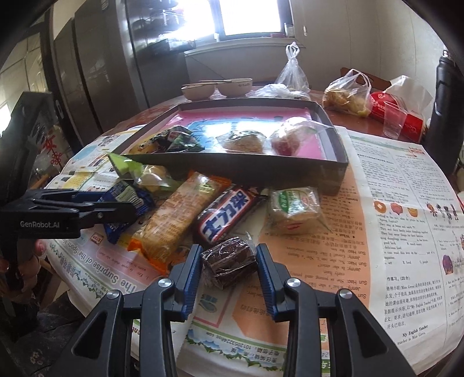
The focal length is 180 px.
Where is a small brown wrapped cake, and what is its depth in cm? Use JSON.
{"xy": [228, 256], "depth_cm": 10.3}
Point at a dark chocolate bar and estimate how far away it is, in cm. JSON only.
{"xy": [224, 214], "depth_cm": 13.8}
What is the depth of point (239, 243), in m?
0.109
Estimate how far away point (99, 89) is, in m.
0.728
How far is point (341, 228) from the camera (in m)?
0.133
